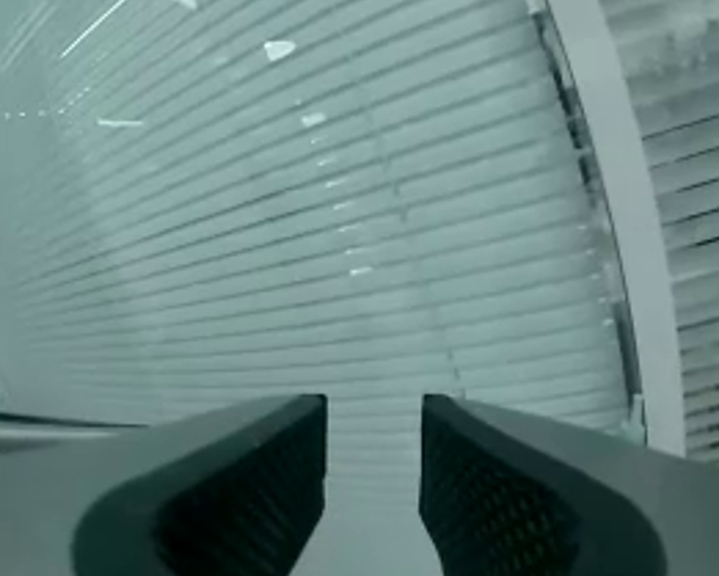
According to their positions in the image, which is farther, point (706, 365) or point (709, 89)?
point (706, 365)

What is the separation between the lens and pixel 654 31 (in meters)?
0.21

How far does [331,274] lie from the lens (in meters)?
0.40

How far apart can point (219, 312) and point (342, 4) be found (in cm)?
35.1

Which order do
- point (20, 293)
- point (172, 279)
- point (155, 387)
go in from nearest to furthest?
1. point (172, 279)
2. point (155, 387)
3. point (20, 293)

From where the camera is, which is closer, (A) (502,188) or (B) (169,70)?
(A) (502,188)

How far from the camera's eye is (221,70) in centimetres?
35.2

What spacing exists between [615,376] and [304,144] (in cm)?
34.7

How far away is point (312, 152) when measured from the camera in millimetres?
354

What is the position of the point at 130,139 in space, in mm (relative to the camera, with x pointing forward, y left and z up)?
(427, 267, 161)

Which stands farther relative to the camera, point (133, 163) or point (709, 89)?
point (133, 163)

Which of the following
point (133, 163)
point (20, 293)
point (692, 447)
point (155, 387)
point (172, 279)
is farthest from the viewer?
point (20, 293)

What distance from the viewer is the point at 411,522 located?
0.50 metres

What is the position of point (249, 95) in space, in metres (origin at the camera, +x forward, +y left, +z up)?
(0.353, 0.105, 0.176)

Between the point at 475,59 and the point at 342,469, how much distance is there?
46.3 cm

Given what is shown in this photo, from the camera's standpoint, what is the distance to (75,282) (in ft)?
1.90

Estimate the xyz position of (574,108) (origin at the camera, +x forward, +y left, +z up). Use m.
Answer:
(0.262, -0.158, 0.125)

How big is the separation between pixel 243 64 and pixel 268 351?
301 millimetres

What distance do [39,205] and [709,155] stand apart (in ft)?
2.67

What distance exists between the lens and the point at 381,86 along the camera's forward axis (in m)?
0.31

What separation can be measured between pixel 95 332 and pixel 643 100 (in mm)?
740

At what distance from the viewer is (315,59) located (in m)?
0.32

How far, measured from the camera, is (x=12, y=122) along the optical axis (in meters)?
0.52
